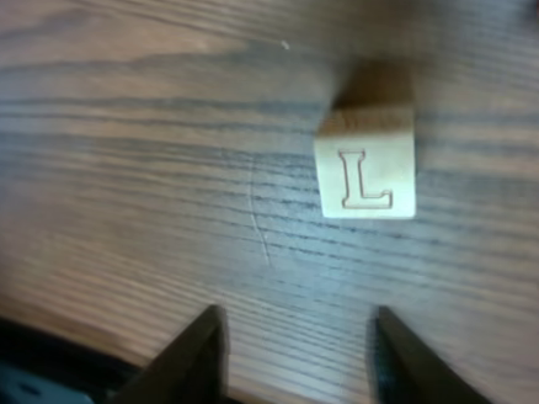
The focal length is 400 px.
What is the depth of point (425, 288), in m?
0.17
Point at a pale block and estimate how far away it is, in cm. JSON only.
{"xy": [364, 143], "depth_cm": 11.8}
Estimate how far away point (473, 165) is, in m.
0.14
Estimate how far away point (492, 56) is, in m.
0.13
